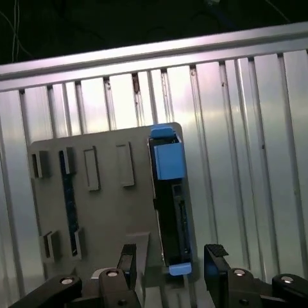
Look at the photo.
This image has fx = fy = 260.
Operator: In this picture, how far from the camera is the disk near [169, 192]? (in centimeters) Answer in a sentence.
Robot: Looking through the camera, the disk near [169, 192] is about 19.4 centimeters away.
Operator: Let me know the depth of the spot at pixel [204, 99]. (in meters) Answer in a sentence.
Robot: The depth of the spot at pixel [204, 99] is 0.350 meters.
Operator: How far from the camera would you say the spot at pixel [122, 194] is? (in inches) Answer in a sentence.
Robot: The z-distance from the camera to the spot at pixel [122, 194] is 13.4 inches.
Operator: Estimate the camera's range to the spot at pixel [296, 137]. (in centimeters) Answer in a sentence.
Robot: The range from the camera to the spot at pixel [296, 137] is 34.7 centimeters.
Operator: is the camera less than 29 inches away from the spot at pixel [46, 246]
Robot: yes
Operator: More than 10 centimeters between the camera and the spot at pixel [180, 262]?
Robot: yes
